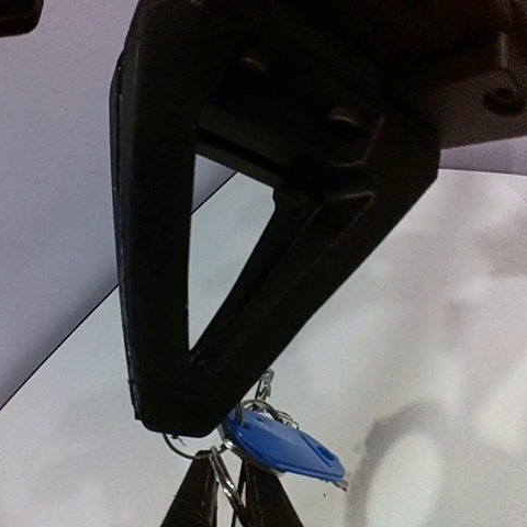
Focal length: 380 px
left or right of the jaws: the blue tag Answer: Right.
